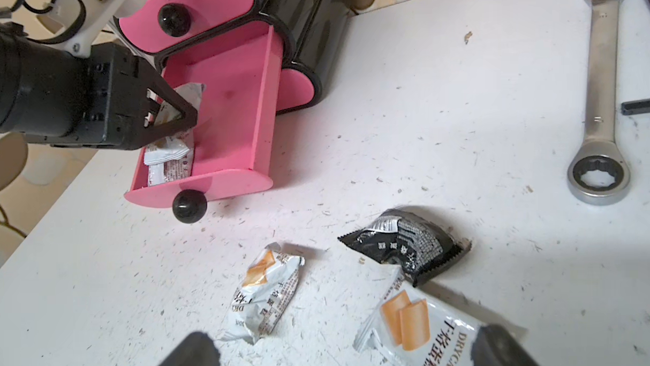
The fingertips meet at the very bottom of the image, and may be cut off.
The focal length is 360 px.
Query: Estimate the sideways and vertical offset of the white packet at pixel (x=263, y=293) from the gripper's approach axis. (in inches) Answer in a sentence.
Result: Move the gripper 2.3 inches to the left and 5.2 inches down.
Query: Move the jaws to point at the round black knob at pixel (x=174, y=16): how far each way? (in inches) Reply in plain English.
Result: 6.7 inches to the left and 1.4 inches up to line up with the round black knob at pixel (x=174, y=16).
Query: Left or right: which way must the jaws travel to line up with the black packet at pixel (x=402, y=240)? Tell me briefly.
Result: I'm going with right.
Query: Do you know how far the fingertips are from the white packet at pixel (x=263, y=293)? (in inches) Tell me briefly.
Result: The white packet at pixel (x=263, y=293) is 8.0 inches away.
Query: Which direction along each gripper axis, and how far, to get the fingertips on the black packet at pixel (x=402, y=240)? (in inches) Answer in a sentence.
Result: It's 1.7 inches to the right, 2.9 inches down and 5.1 inches forward in the gripper's frame.
